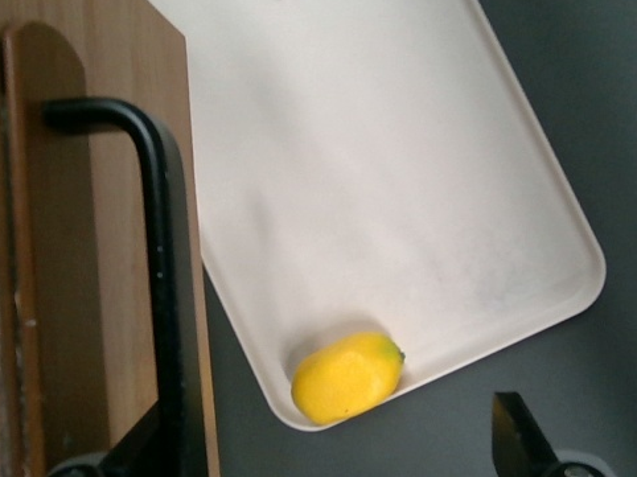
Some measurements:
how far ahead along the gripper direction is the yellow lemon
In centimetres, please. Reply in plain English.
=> About 18.1 cm, forward only.
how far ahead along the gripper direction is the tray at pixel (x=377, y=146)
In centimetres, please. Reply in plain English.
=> About 24.5 cm, forward only.
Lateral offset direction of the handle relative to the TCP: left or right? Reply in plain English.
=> My answer: left.
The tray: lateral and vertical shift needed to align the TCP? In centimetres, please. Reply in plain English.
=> Move 1.4 cm right and 8.4 cm up.
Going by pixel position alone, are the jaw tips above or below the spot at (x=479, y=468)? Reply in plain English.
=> In the camera image, the jaw tips are above the spot at (x=479, y=468).
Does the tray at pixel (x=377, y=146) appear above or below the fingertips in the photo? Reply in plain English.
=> In the photo, the tray at pixel (x=377, y=146) is above the fingertips.
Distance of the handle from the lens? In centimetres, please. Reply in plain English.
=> Somewhere near 12.2 cm.
